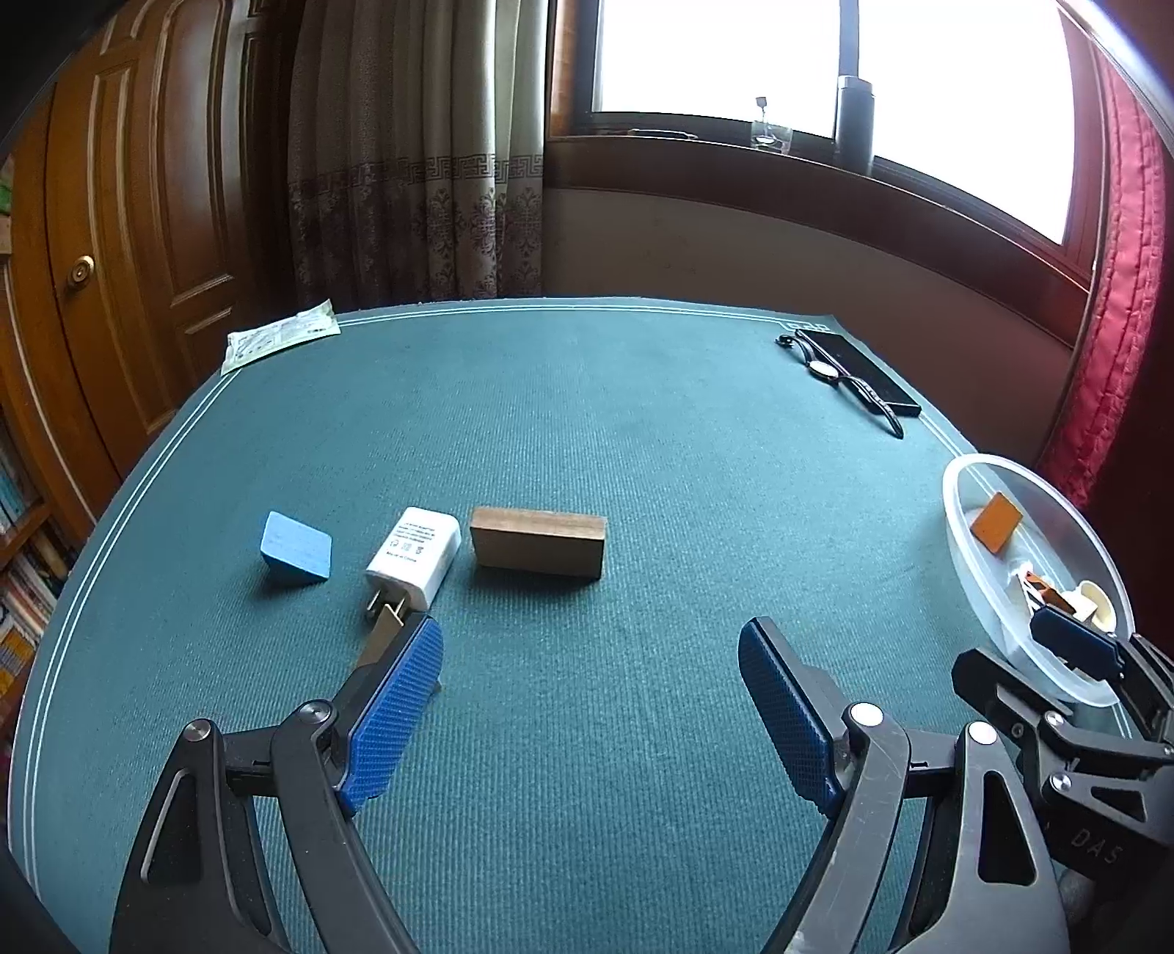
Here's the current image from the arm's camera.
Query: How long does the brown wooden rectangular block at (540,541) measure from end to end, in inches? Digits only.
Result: 2.3
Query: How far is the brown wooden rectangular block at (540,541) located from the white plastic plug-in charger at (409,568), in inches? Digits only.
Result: 2.3
